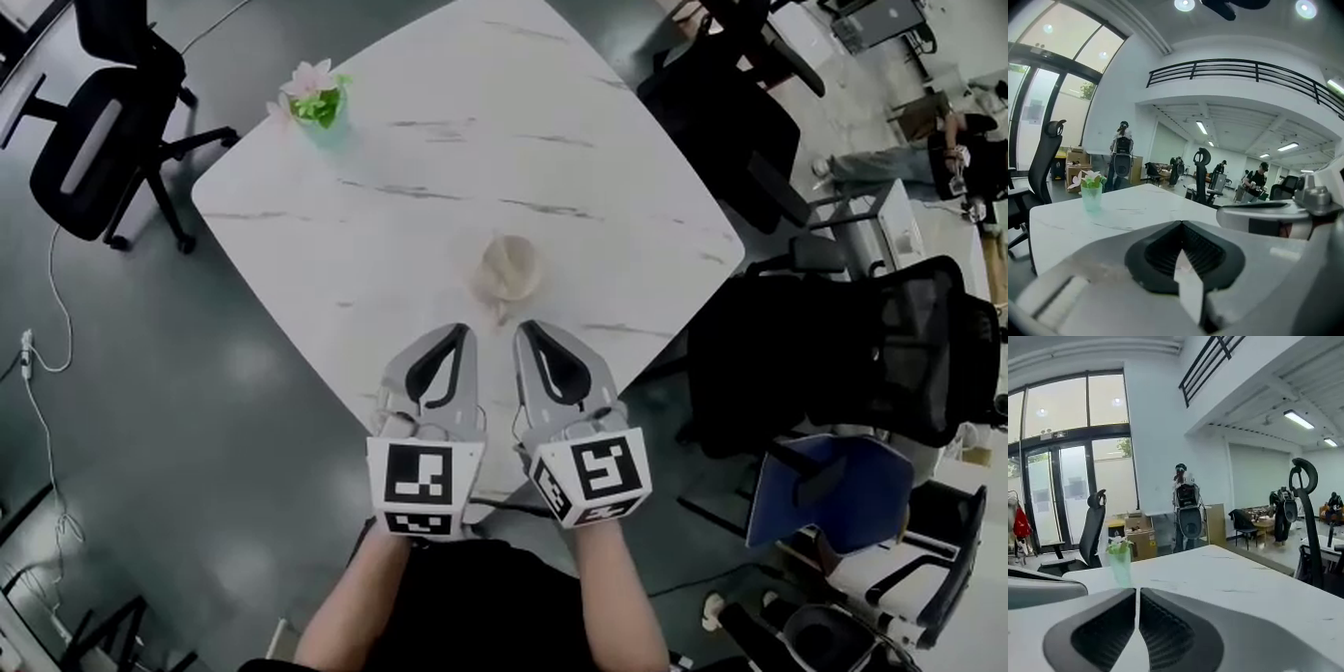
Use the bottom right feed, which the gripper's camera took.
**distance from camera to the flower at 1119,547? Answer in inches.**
Approx. 16.6 in.

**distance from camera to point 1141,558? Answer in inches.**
Approx. 84.4 in.

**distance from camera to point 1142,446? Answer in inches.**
Approx. 111.9 in.

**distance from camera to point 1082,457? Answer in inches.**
Approx. 103.1 in.

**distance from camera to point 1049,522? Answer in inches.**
Approx. 92.4 in.

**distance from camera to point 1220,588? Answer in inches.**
Approx. 14.4 in.

